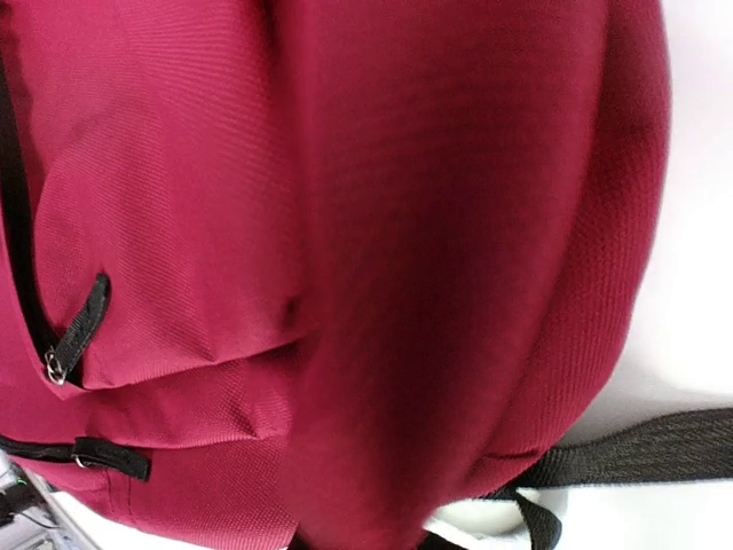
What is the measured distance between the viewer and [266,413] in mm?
101

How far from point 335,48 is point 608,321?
0.075 meters

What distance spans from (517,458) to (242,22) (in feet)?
0.378

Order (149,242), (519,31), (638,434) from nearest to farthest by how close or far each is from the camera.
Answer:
(519,31) → (638,434) → (149,242)

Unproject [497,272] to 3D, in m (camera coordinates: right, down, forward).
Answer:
(0.023, -0.001, 0.063)

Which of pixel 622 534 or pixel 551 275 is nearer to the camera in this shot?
pixel 551 275

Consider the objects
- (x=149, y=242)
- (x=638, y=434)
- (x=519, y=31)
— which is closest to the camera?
(x=519, y=31)

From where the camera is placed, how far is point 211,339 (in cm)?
9.9

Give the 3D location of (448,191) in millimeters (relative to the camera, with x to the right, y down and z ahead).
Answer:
(15, -14, 63)

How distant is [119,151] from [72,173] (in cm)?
2.9

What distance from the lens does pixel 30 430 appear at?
0.490ft

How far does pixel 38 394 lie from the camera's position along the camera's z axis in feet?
0.497

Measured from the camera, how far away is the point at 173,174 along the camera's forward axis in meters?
0.097

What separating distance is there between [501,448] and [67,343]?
0.149m

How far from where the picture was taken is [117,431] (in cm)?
12.9

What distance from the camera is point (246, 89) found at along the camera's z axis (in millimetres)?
76

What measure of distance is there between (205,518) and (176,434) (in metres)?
0.031

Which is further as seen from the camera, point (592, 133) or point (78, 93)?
point (78, 93)

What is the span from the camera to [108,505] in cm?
13.1

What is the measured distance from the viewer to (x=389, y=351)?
7.1 centimetres

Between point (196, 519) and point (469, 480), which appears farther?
point (196, 519)

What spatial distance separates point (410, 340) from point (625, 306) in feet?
0.151

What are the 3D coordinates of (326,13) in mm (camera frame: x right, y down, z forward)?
(-6, -48, 61)
